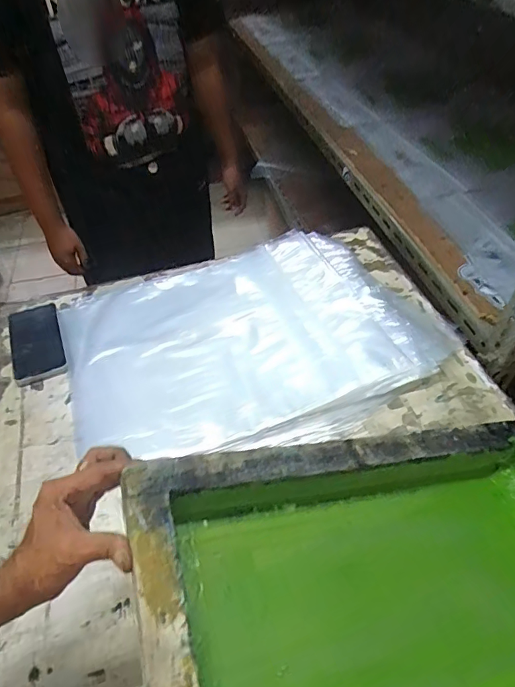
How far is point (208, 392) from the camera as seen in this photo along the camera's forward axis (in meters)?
0.674

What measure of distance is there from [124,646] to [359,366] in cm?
42.6

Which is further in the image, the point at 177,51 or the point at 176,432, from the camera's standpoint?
the point at 177,51

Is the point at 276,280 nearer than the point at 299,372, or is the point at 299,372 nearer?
the point at 299,372

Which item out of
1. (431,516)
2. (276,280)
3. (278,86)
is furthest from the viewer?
(278,86)

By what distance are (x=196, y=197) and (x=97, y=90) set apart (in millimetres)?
407

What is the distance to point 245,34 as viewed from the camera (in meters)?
1.624

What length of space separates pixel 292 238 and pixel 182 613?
2.130ft

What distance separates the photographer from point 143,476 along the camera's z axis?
1.288 feet

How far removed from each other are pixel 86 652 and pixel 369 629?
0.924 ft

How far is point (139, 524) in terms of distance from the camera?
1.197ft

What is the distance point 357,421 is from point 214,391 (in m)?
0.204

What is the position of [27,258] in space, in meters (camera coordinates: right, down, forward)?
(-1.033, -0.382, 2.111)

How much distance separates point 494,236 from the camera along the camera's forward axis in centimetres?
80.9

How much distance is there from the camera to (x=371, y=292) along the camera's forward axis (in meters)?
0.765

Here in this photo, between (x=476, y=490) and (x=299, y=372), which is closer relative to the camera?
(x=476, y=490)

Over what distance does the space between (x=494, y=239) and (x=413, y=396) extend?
353 mm

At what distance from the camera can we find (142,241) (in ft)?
4.601

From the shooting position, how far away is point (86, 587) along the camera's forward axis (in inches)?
19.99

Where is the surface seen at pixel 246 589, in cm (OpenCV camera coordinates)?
(-0.9, 20.1, 38.4)

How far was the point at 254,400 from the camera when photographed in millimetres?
657

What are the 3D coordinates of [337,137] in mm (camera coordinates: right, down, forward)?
(191, -489, 1115)

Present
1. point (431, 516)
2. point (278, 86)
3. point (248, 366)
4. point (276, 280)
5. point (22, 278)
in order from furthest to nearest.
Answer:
point (22, 278), point (278, 86), point (276, 280), point (248, 366), point (431, 516)
